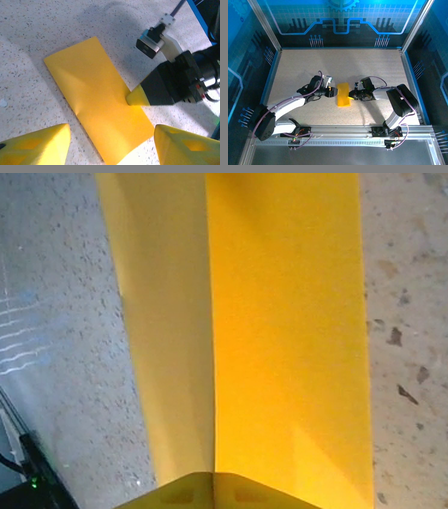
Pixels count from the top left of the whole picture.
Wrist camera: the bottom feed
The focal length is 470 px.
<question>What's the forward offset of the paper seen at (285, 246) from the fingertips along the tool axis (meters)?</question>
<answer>around 0.020 m</answer>
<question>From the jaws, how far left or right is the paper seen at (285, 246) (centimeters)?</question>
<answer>1.3 cm right</answer>
